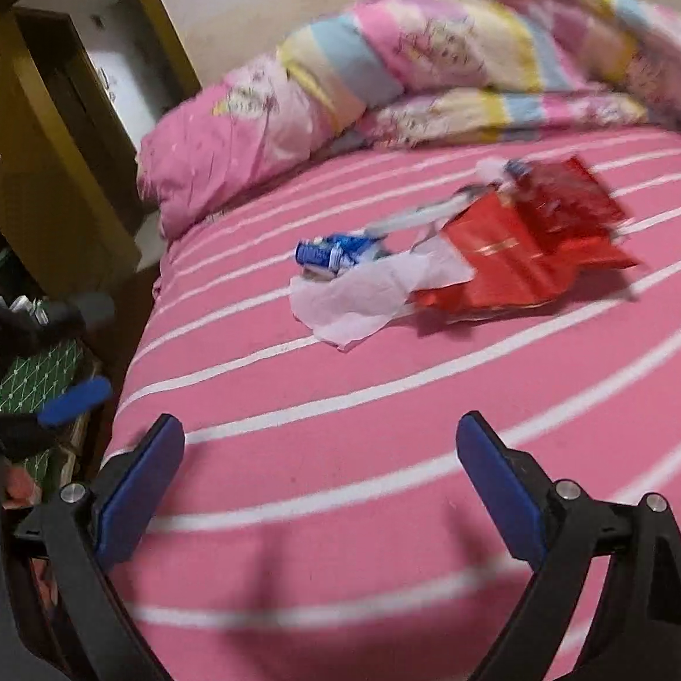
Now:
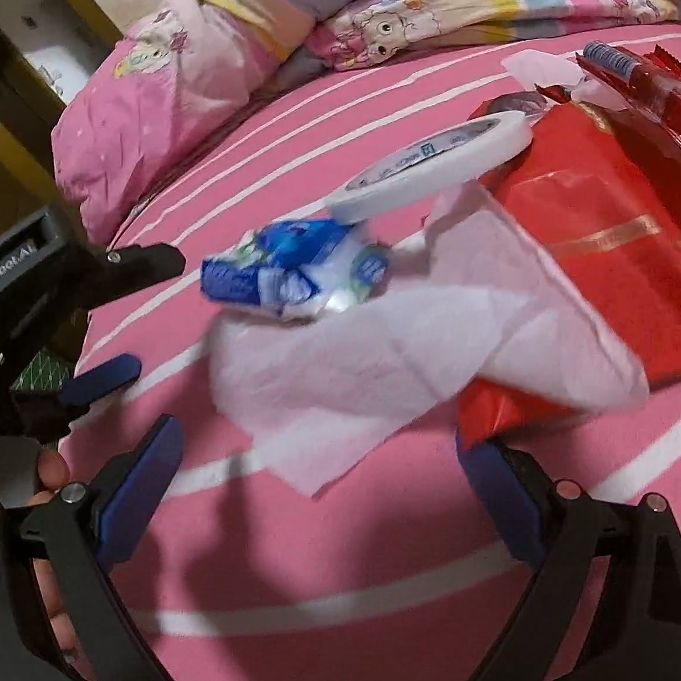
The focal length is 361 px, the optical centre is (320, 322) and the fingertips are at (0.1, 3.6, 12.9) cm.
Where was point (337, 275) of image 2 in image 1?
[366, 258]
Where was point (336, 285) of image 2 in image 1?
[366, 261]
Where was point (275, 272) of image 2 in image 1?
[338, 252]
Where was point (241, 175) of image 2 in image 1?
[303, 208]
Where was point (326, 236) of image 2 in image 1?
[363, 242]
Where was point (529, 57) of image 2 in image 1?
[490, 162]
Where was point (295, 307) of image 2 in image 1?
[345, 269]
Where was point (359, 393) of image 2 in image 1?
[374, 297]
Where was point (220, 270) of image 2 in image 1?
[309, 248]
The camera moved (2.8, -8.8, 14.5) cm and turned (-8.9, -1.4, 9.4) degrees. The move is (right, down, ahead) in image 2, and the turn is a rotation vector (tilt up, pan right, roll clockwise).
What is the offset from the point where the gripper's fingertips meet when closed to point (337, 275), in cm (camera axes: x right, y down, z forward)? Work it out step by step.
In image 1: (366, 258)
Lens distortion: small
Corrected for the turn = (366, 258) rotated by (8.9, 1.4, -9.4) degrees = (361, 190)
Disparity in y = 190 - 275 = -85 px
Pixels from centre = 190 - 322 = -132 px
Depth = (focal length · move down - pixels from centre · move ahead) / disparity = (361 · (-8.8) - (-132) · 14.5) / (-85) = (-3176.8 - (-1914)) / (-85) = -1262.8 / (-85) = 14.9 cm
Right of the camera = (x - centre x) · depth / focal length = (337 - 320) · 14.9 / 361 = 0.7 cm
Down from the camera = (y - centre y) · depth / focal length = (275 - 322) · 14.9 / 361 = -1.9 cm
Offset = (right, down, depth) - fingertips = (0.7, -1.9, 14.9) - (0.1, 3.6, 12.9) = (0.6, -5.5, 2.0) cm
Between the fingers? no
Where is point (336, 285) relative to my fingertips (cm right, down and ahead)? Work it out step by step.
In image 1: (366, 261)
Lens distortion: small
Corrected for the turn = (366, 261) rotated by (8.9, 1.4, -9.4) degrees = (361, 193)
Disparity in y = 193 - 285 = -92 px
Pixels from centre = 193 - 322 = -129 px
Depth = (focal length · move down - pixels from centre · move ahead) / disparity = (361 · (-8.8) - (-129) · 14.5) / (-92) = (-3176.8 - (-1870.5)) / (-92) = -1306.3 / (-92) = 14.2 cm
Right of the camera = (x - centre x) · depth / focal length = (336 - 320) · 14.2 / 361 = 0.6 cm
Down from the camera = (y - centre y) · depth / focal length = (285 - 322) · 14.2 / 361 = -1.5 cm
Offset = (right, down, depth) - fingertips = (0.6, -1.5, 14.2) - (0.1, 3.6, 12.9) = (0.5, -5.1, 1.3) cm
Between the fingers? no
